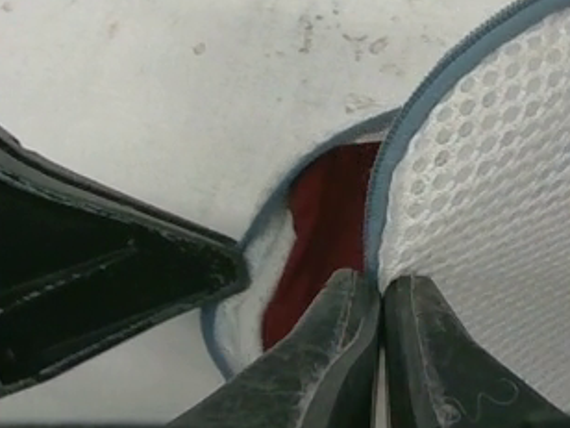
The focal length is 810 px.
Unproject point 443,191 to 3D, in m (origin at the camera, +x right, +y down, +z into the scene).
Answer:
(0.028, -0.004, 0.141)

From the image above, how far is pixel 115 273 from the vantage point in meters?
0.253

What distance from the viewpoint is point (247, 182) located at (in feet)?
1.333

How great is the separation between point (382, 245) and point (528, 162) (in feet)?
0.103

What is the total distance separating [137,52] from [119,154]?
2.33 inches

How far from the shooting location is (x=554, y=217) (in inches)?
5.98

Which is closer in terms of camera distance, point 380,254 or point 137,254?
point 380,254

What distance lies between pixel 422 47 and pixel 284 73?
7.3 centimetres

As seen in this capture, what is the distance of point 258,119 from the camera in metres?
0.414

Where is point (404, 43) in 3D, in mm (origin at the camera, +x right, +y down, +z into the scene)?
(60, -85, 393)

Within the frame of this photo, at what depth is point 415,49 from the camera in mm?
391

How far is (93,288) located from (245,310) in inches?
2.11

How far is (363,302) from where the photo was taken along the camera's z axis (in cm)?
12.9

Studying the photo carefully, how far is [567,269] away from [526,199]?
22 mm

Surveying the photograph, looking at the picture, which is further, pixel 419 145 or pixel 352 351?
pixel 419 145

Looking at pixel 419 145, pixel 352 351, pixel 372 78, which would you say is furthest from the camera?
pixel 372 78

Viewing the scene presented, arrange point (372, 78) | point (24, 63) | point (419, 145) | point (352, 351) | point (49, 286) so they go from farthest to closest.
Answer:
point (24, 63), point (372, 78), point (49, 286), point (419, 145), point (352, 351)

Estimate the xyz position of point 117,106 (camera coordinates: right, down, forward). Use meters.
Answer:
(-0.089, -0.058, 0.450)

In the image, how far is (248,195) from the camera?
404 millimetres

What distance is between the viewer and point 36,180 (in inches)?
9.42

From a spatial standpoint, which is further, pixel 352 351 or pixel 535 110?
pixel 535 110

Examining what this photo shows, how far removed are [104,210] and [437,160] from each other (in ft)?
0.439

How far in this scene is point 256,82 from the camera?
42.0 cm
